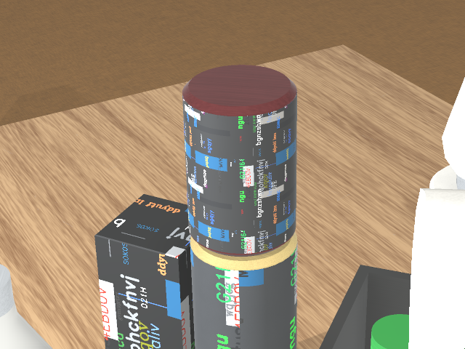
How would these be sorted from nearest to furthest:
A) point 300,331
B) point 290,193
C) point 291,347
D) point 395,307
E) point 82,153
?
point 290,193 → point 291,347 → point 395,307 → point 300,331 → point 82,153

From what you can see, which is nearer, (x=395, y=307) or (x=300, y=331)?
(x=395, y=307)

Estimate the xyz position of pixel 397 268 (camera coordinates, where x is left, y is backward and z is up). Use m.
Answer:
(-0.168, -1.091, -0.096)

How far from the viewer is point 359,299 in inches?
33.56

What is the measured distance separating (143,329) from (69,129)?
63.7 cm

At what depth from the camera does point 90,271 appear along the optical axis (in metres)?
1.098

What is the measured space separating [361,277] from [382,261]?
243 mm

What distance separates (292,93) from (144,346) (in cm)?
24.3

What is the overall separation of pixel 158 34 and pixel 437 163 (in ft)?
9.003

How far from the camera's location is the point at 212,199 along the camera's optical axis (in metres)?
0.692

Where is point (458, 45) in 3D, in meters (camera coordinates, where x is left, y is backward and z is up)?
(-0.799, -3.780, 0.455)

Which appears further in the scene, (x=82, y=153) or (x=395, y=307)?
(x=82, y=153)

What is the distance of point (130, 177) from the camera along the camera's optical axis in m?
1.273

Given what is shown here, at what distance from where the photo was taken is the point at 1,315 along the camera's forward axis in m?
0.531

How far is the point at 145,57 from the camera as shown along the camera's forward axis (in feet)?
12.294

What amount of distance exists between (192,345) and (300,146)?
1.871 feet

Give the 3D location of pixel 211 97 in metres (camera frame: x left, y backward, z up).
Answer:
(0.013, -0.672, 0.048)

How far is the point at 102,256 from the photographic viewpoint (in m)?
0.784

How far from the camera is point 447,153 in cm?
110.2

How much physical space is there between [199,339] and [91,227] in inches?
17.37

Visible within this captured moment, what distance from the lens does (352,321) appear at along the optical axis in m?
0.838

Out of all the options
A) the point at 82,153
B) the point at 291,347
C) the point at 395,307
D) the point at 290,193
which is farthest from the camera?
the point at 82,153

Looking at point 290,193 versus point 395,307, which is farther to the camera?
point 395,307
